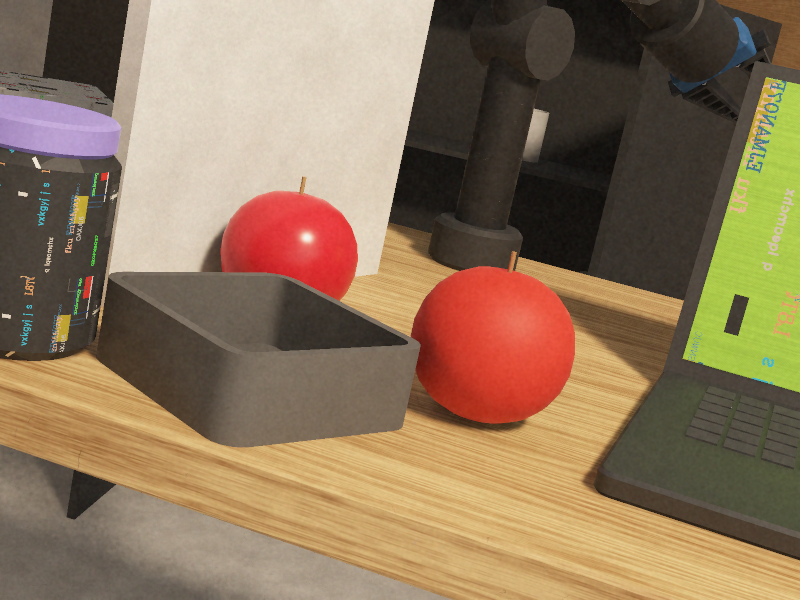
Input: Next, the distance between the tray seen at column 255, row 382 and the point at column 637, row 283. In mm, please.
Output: about 1391mm
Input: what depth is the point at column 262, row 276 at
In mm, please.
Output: about 638mm
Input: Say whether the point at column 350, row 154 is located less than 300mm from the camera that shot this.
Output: no
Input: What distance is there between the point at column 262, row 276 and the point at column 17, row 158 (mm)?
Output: about 151mm
